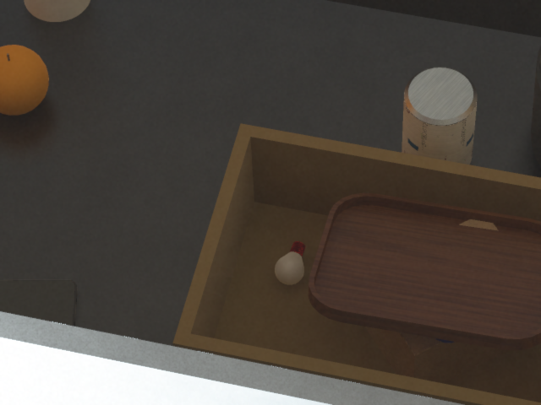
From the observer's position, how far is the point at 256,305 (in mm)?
2141

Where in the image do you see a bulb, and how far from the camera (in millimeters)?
[291, 265], 2132 millimeters

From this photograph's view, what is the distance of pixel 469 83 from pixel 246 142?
0.782ft

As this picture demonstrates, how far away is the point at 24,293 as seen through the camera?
2150 millimetres

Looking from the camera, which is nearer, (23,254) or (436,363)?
(436,363)

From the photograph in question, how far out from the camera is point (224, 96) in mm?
2292

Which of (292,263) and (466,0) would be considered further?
(466,0)

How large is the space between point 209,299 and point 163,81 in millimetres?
343

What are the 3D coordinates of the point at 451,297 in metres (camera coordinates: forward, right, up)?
(2.003, 0.171, -0.090)

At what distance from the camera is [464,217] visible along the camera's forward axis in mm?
2089

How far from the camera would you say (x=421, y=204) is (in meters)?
2.091

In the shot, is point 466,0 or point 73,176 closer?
point 73,176

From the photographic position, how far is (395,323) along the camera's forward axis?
1.963 meters

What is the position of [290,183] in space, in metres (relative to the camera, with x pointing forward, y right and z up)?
(2.166, 0.020, 0.019)

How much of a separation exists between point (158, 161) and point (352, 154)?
0.248 m

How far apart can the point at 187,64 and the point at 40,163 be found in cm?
19.9

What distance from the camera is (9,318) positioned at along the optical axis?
147.6 centimetres

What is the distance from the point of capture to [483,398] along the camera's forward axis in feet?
6.373
